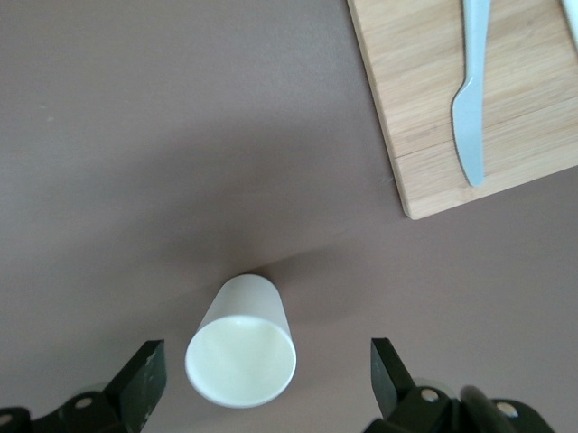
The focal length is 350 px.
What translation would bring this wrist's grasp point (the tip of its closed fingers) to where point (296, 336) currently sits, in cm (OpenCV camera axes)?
(1.6, 5.3, 16.8)

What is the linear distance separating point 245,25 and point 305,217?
153 mm

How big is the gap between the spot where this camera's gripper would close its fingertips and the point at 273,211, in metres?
0.145

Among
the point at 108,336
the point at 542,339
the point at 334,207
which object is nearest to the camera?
the point at 334,207

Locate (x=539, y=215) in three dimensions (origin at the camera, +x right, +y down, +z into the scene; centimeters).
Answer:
(22.0, -0.2, 30.6)

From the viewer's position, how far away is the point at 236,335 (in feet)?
1.006

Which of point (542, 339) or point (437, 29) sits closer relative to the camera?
point (437, 29)

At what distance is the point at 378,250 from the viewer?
1.012 feet

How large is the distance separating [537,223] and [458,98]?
0.142 meters

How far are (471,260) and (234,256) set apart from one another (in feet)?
0.702

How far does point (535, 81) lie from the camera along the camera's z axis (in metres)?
0.258

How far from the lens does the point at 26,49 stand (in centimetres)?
24.8

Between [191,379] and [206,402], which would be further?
[206,402]

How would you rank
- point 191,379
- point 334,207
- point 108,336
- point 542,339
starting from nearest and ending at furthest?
1. point 191,379
2. point 334,207
3. point 108,336
4. point 542,339

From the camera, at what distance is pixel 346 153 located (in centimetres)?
28.2

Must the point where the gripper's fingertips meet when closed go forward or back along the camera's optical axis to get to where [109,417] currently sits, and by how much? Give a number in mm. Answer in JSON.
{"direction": "back", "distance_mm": 68}

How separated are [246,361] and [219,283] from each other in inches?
2.75

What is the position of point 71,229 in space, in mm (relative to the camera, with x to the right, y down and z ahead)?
(-183, 10, 289)

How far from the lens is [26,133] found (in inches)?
10.41

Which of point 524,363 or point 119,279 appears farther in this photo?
point 524,363

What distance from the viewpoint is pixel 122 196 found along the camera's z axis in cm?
28.3

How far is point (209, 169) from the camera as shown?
0.919 ft

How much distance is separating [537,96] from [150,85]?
291 millimetres

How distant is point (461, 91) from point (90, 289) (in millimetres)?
344

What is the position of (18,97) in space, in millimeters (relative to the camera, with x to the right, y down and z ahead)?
(-202, -89, 257)

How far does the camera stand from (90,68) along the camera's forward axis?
0.832ft

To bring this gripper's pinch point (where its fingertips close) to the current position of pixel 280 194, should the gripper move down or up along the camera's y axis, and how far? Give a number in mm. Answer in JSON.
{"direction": "up", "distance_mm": 79}
